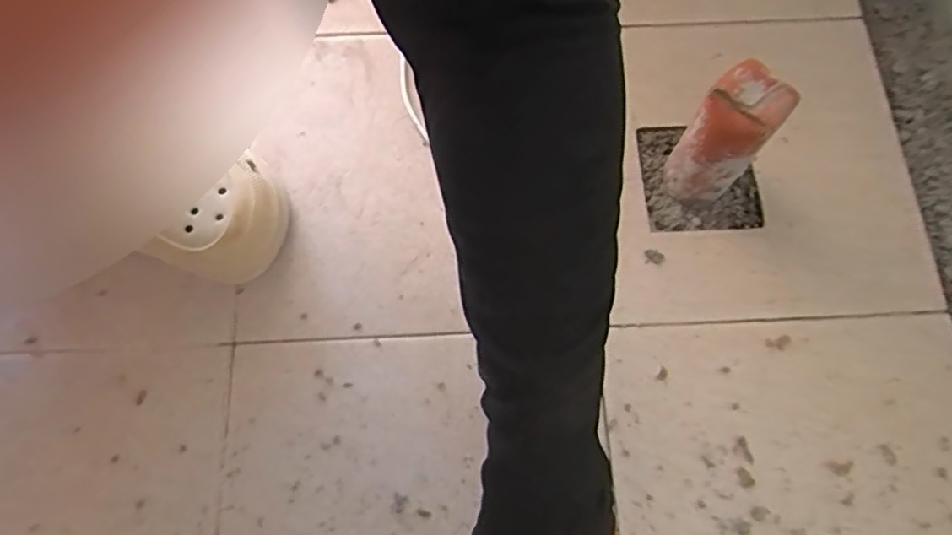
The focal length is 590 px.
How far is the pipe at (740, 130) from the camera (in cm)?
47.2
